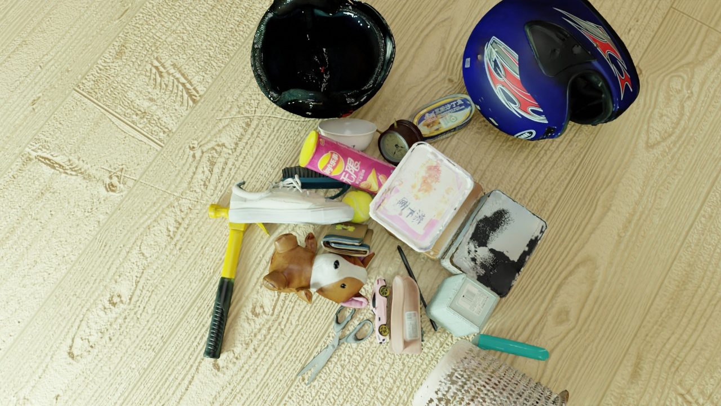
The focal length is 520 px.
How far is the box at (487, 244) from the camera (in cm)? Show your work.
Edges: (506, 194), (454, 274)
Physical span across the line of sight ≈ 18.5 cm
Span in the image = √((506 - 454)² + (274 - 194)²) = 95 px
Distance from the camera = focal length · physical span / span in the image = 520 · 18.5 / 95 = 101.3 cm
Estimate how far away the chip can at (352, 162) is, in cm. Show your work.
Edges: (302, 145), (385, 182)
Physical span across the line of sight ≈ 17.4 cm
Span in the image = √((385 - 302)² + (182 - 145)²) = 91 px
Distance from the camera = focal length · physical span / span in the image = 520 · 17.4 / 91 = 99.4 cm
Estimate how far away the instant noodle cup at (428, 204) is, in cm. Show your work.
Edges: (448, 158), (394, 235)
Physical span across the line of sight ≈ 17.5 cm
Span in the image = √((448 - 394)² + (235 - 158)²) = 94 px
Distance from the camera = focal length · physical span / span in the image = 520 · 17.5 / 94 = 96.8 cm
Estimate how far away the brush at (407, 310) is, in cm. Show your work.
Edges: (405, 275), (405, 354)
Physical span across the line of sight ≈ 14.7 cm
Span in the image = 354 - 275 = 79 px
Distance from the camera = focal length · physical span / span in the image = 520 · 14.7 / 79 = 96.8 cm
